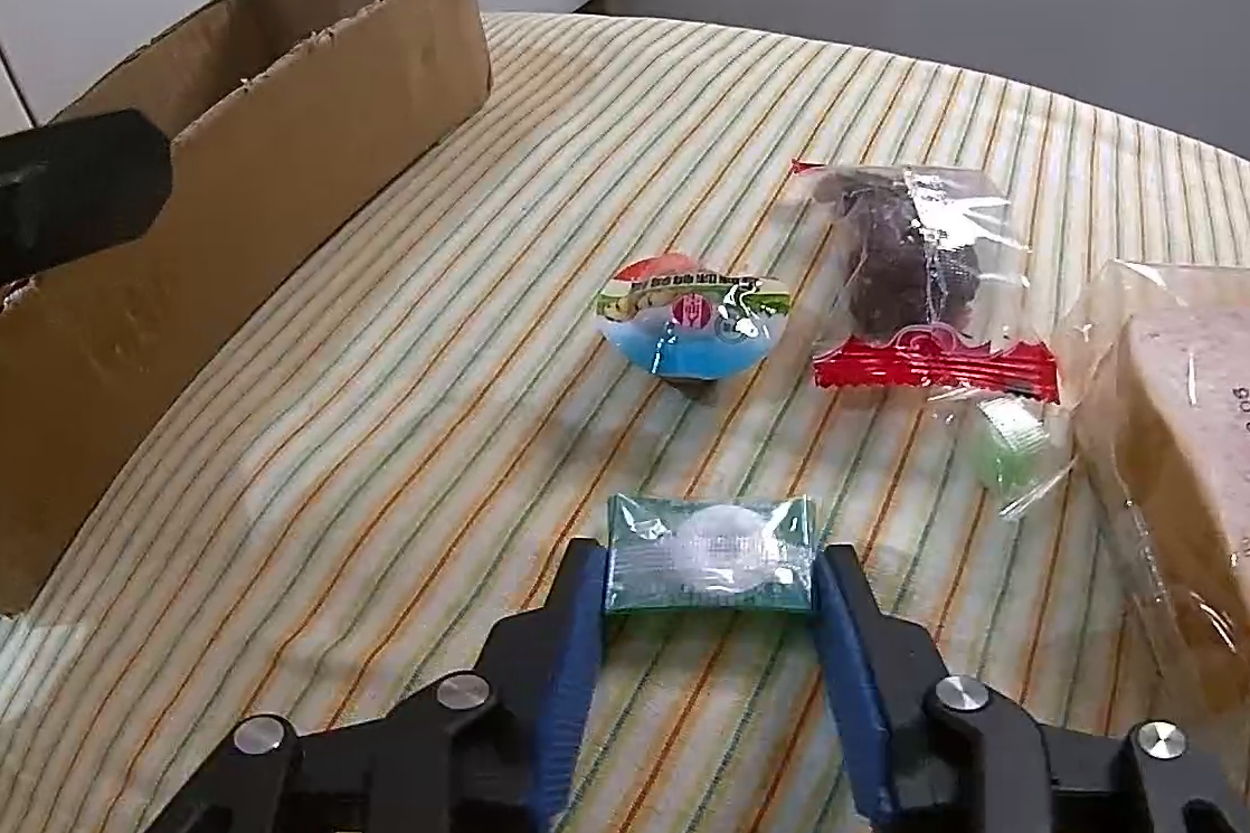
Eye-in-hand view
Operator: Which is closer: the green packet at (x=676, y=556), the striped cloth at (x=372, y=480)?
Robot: the green packet
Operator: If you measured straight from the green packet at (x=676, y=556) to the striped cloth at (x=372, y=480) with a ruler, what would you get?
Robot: 7 cm
